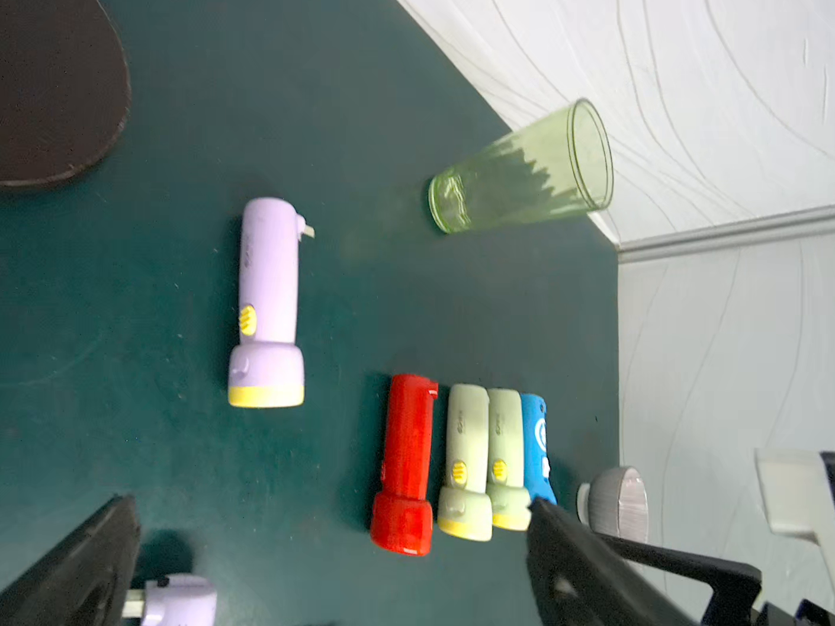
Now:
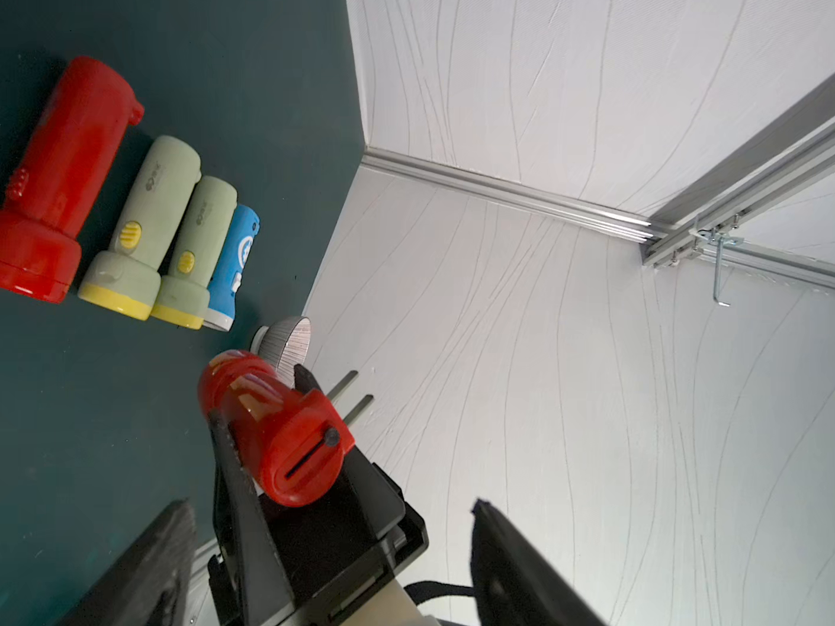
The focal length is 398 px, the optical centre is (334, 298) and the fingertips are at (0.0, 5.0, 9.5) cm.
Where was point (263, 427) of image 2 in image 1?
out of view
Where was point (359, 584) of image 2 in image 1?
out of view
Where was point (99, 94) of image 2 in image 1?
[411, 396]
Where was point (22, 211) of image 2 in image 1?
[392, 491]
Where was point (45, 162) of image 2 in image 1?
[395, 457]
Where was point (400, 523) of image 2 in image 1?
out of view
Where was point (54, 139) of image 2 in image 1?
[396, 440]
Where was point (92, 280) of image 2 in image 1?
[445, 515]
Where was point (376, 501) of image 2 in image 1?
out of view
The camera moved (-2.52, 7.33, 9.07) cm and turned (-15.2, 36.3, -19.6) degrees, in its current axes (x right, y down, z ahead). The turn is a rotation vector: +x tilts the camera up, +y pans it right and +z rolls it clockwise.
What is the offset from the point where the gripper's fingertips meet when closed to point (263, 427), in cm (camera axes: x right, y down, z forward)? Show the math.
Match in image 1: out of view, so can't triangulate
Depth ≈ 16.0 cm
Right of the camera ≈ -2.9 cm
Down from the camera ≈ 4.9 cm
Offset = (right, down, depth) − fingertips = (-2.9, 4.9, 16.0) − (0.0, 5.0, 9.5) = (-2.9, -0.1, 6.5) cm
Would closing now pinch that exact spot? no
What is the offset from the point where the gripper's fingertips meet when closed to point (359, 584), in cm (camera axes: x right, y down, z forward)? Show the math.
Match in image 1: out of view, so can't triangulate
Depth ≈ 18.8 cm
Right of the camera ≈ 1.2 cm
Down from the camera ≈ 12.7 cm
Offset = (right, down, depth) − fingertips = (1.2, 12.7, 18.8) − (0.0, 5.0, 9.5) = (1.2, 7.7, 9.3) cm
Would closing now pinch that exact spot? no
